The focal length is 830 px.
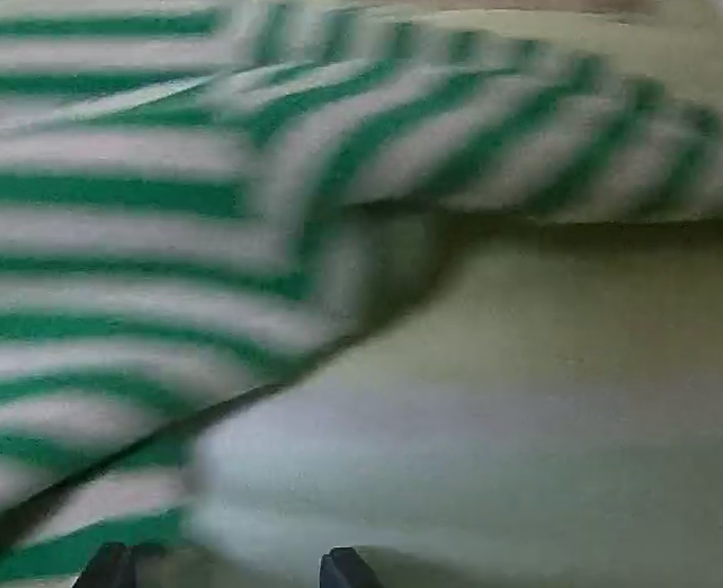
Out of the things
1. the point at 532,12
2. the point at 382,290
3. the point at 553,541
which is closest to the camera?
the point at 553,541

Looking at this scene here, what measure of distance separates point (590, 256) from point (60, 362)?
5.67 inches

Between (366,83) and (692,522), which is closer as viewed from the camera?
(692,522)

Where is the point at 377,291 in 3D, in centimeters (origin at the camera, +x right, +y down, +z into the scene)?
(0.4, -0.1, 21.2)

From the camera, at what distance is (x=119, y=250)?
0.654 ft

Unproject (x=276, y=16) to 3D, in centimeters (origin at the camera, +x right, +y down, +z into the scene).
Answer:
(-2.4, -8.5, 24.8)

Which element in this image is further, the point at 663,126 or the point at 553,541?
the point at 663,126

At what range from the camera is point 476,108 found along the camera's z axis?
0.212 metres

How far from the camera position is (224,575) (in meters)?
0.168

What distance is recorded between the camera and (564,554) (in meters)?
0.175

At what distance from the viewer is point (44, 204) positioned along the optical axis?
0.649ft

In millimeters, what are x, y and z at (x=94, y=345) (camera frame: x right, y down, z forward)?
(-63, 12, 191)

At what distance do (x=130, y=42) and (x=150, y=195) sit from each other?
0.068 metres

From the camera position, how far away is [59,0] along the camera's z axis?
246 mm

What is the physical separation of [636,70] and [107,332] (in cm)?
20.8

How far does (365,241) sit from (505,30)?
0.430ft

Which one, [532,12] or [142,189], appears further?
[532,12]

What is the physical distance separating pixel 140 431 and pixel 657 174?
0.493 feet

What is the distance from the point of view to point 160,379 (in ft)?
0.615

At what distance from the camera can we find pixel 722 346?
214mm

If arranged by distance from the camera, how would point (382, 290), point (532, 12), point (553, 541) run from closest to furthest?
point (553, 541) → point (382, 290) → point (532, 12)

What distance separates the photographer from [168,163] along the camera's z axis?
7.99 inches

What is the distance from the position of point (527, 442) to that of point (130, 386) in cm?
9.3
